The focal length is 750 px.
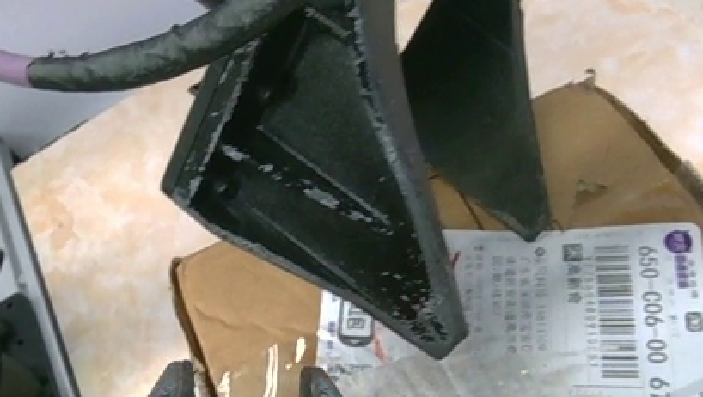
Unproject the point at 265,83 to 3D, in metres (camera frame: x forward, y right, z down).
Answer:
(0.181, -0.021, -0.027)

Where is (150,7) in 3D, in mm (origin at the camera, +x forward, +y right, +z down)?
(729, -197, -184)

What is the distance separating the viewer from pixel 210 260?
0.281 m

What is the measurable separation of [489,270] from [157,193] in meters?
0.428

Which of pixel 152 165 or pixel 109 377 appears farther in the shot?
pixel 152 165

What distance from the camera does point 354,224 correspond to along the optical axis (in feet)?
0.619

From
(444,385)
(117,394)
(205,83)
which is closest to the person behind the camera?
(205,83)

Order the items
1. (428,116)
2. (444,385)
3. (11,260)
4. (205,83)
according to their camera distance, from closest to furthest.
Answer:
1. (205,83)
2. (444,385)
3. (428,116)
4. (11,260)

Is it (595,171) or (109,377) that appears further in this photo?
(109,377)

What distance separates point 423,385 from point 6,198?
557mm

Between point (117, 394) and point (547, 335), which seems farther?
point (117, 394)

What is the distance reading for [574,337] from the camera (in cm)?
25.0

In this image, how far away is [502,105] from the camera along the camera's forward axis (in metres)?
0.263

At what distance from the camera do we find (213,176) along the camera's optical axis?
0.639 ft

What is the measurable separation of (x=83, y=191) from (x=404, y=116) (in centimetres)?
54.5

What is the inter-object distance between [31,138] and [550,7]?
51.8 cm

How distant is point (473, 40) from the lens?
26.0 centimetres

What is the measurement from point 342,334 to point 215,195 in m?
0.089

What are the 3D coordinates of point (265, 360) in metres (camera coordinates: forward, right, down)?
(0.263, -0.031, 0.058)

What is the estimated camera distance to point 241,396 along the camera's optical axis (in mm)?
257

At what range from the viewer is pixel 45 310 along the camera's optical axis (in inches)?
23.39

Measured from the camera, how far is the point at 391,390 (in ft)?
0.824

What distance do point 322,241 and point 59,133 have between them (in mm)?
658
